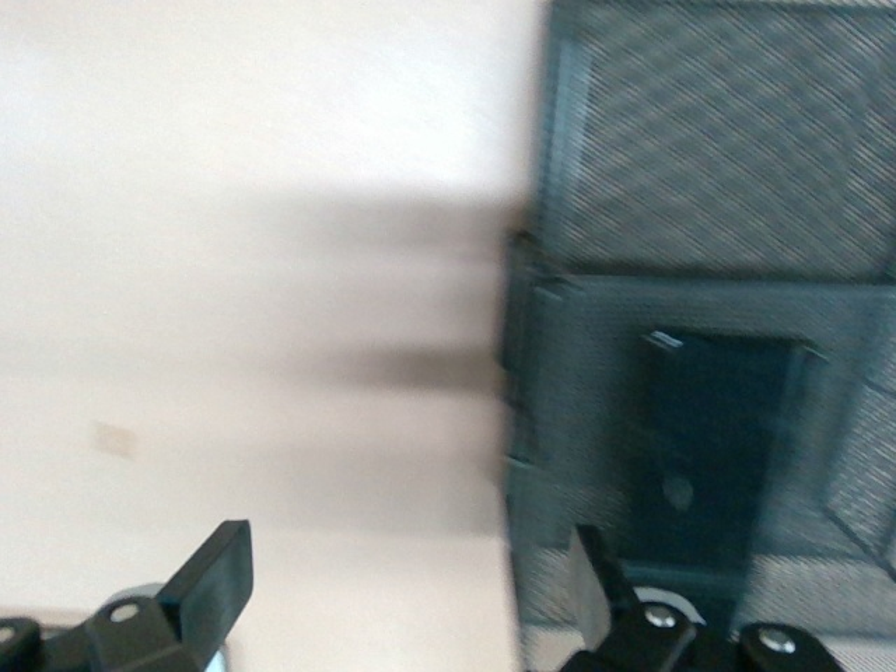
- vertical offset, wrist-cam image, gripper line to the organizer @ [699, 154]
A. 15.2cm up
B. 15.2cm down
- A.
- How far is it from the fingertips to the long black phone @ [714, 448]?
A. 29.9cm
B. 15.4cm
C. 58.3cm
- B.
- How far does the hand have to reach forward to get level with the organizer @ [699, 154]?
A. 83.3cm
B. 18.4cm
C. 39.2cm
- B.
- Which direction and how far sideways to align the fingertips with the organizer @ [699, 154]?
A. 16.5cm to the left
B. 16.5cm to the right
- B.
